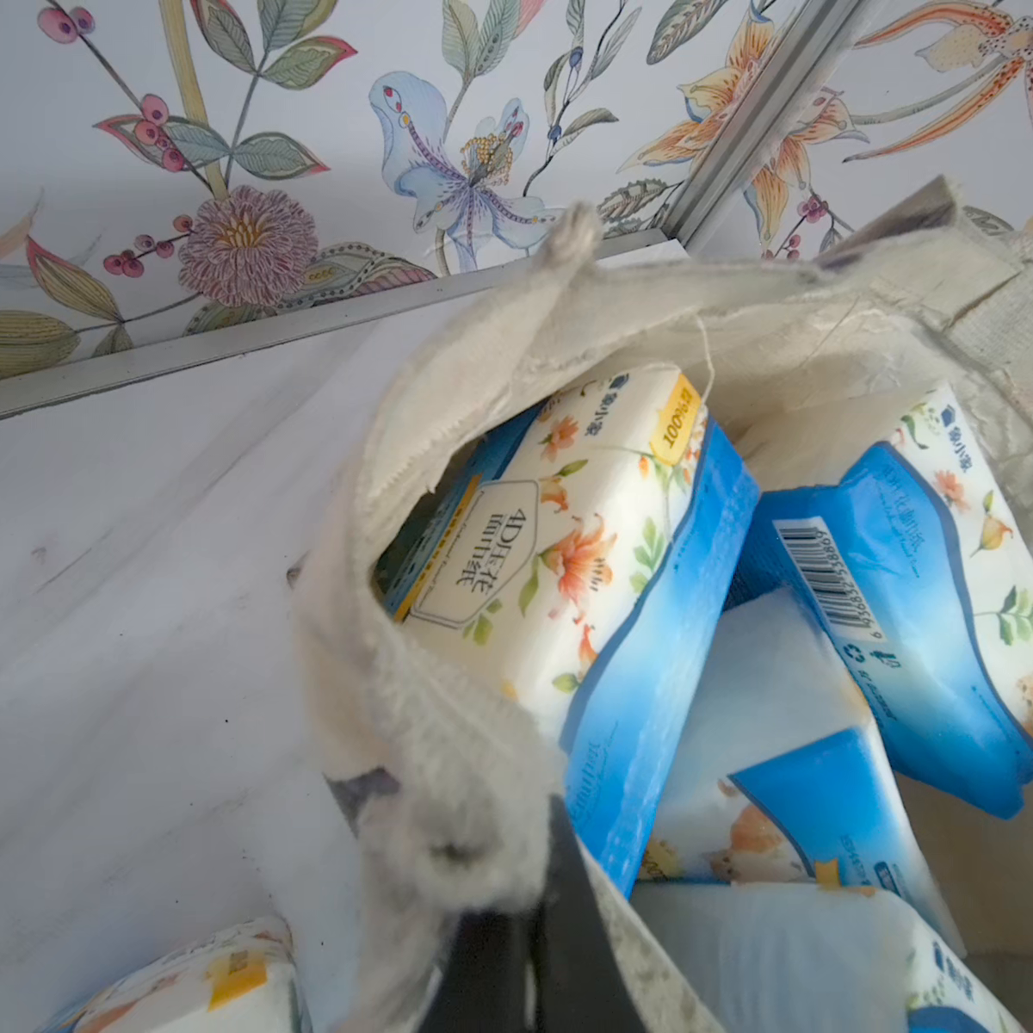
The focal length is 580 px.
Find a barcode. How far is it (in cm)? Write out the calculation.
Pixel: (807, 540)
Edge pixels: (797, 521), (858, 636)
Span in the image = √((858 − 797)² + (636 − 521)²) = 130 px
Actual span ≈ 4.1 cm
Depth = focal length × actual span / span in the image = 580 × 4.1 / 130 = 18.3 cm
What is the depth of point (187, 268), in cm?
35.2
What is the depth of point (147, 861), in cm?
26.0
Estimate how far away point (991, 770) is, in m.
0.20
